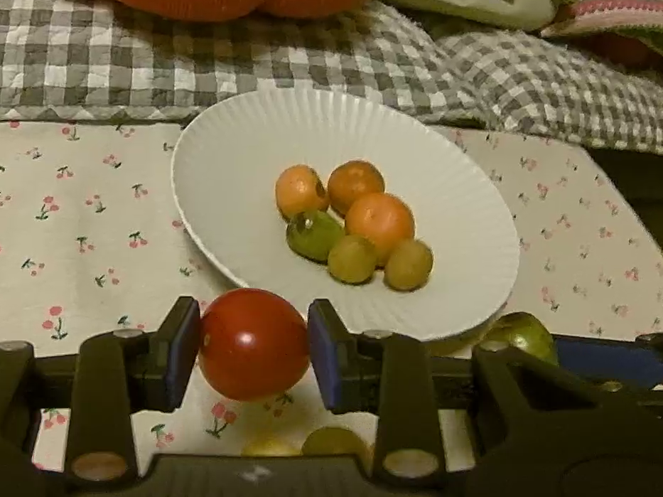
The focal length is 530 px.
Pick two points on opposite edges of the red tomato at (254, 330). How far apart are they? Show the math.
Real size ≈ 3.3 cm
Edges: (254, 289), (254, 400)
Size in the image = 400 - 289 = 111 px
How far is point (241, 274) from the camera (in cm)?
24.2
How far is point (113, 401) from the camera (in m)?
0.078
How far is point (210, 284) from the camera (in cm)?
27.8
